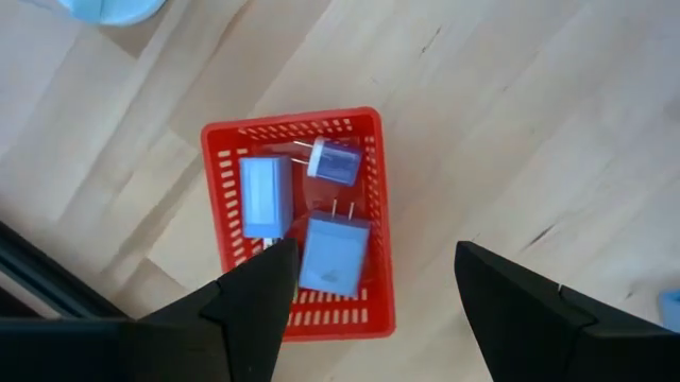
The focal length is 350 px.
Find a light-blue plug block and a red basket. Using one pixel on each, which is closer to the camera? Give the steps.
Light-blue plug block: at (266, 170), depth ~ 22.3 cm
Red basket: at (329, 316), depth ~ 24.9 cm
Compare the depths: 22.3 < 24.9
Answer: light-blue plug block
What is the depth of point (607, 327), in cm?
5.7
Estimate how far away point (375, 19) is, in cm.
25.1
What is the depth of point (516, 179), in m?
0.264
